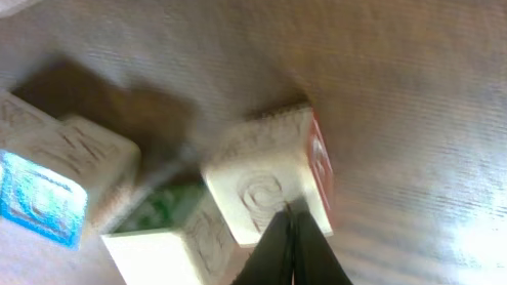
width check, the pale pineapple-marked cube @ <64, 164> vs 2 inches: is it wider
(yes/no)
no

